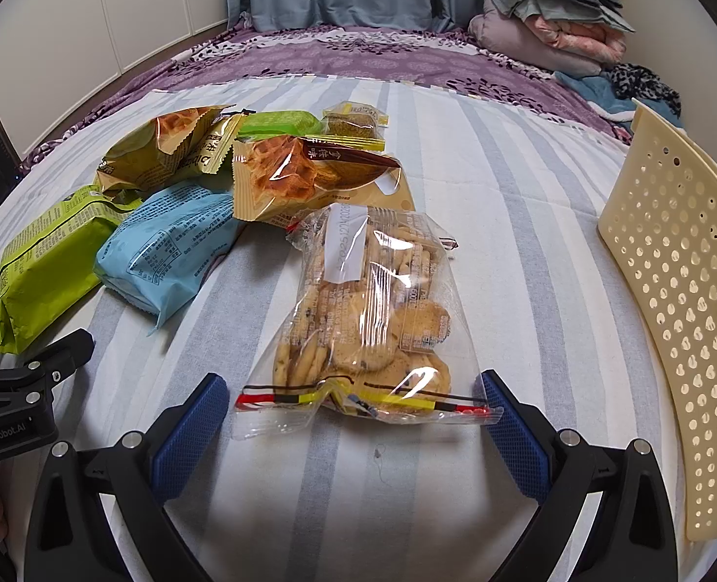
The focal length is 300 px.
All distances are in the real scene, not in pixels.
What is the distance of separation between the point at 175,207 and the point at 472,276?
6.47 inches

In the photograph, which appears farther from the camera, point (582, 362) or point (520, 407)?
point (582, 362)

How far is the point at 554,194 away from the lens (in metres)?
0.19

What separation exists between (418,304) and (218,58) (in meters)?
1.14

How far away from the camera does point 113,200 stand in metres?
0.14

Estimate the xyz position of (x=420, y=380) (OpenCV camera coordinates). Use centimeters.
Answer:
(1.9, 2.7, 8.7)

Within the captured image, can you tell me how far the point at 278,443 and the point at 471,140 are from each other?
26.8cm

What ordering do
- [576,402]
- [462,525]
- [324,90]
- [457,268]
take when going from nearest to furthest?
[462,525] → [576,402] → [457,268] → [324,90]

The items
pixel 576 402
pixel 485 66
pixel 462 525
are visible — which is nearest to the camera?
pixel 462 525

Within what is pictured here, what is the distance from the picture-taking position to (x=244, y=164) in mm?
145

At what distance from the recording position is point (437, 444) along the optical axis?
9.8 cm

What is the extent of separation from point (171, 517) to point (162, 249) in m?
0.12

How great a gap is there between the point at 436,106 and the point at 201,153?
25.8 centimetres

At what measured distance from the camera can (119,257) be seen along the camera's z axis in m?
0.11

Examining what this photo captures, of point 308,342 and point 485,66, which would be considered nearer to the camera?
point 308,342

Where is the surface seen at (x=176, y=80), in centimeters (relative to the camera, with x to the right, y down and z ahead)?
(-55.1, -64.4, 62.2)

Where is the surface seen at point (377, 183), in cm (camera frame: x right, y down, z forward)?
(1.0, -5.4, 14.5)

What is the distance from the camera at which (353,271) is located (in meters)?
0.10

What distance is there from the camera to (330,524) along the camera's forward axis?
79mm

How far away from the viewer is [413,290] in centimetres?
9.7

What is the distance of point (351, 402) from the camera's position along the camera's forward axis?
8.3 centimetres

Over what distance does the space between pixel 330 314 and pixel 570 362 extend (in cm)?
11.5

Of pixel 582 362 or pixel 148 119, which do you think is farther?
pixel 148 119
